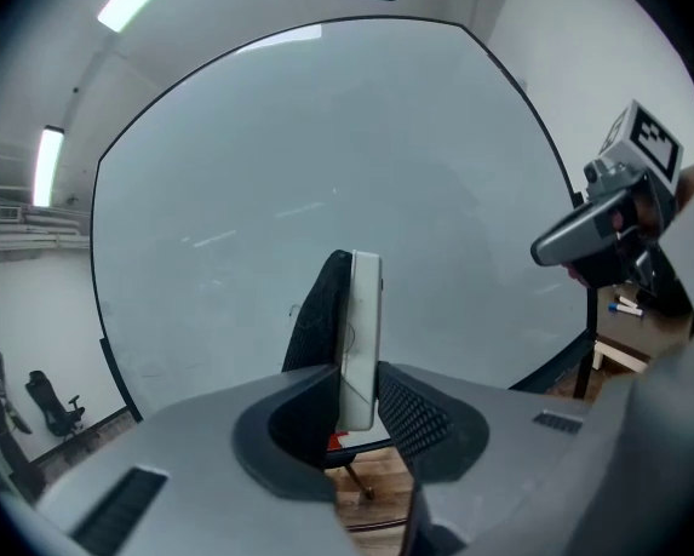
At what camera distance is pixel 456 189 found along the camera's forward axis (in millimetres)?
233

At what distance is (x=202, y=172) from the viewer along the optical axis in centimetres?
24.1

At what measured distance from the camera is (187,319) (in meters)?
0.25

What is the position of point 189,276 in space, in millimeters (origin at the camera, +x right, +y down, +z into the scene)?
(-255, -2, 245)

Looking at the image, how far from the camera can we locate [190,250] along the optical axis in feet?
0.80

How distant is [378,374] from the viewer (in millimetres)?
108

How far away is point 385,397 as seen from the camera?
99 mm

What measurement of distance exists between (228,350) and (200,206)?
0.771 feet

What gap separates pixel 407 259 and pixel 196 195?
35.2 centimetres

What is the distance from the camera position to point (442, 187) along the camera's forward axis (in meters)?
0.23

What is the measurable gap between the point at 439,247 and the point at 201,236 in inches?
14.11

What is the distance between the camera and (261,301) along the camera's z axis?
243 mm

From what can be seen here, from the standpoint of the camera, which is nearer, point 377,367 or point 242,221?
point 377,367

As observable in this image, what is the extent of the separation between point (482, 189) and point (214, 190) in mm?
426

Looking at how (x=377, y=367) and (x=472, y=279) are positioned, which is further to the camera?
(x=472, y=279)

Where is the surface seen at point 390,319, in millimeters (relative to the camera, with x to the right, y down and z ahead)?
(59, 56, 239)

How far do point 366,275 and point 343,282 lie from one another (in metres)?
0.02

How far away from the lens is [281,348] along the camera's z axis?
24.3 cm

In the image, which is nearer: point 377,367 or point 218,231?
point 377,367

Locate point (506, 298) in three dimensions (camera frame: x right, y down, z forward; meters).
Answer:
(0.254, 0.033, 0.233)

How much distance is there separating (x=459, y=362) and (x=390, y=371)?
21.4cm
